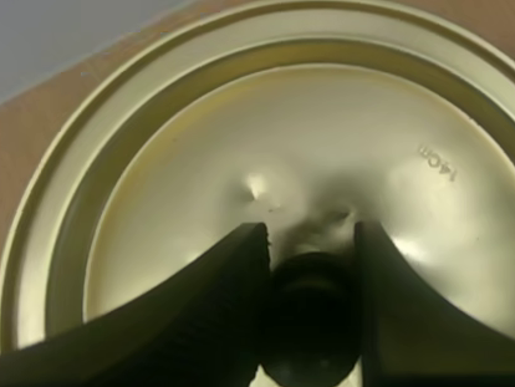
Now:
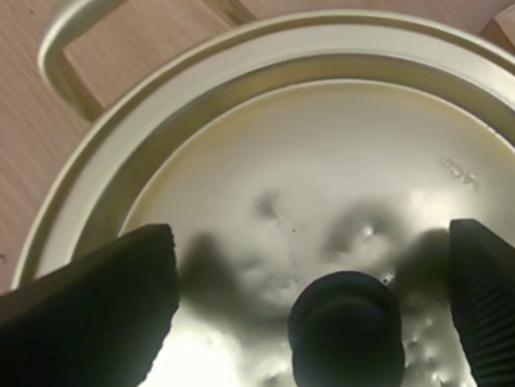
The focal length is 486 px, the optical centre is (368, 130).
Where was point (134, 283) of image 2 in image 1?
on the gripper
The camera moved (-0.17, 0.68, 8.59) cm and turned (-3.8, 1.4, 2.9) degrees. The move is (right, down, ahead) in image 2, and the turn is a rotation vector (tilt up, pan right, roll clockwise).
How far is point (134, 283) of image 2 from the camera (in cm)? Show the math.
Same point in image 1: it moves with the camera, so can't triangulate
Estimated depth ≈ 10.1 cm
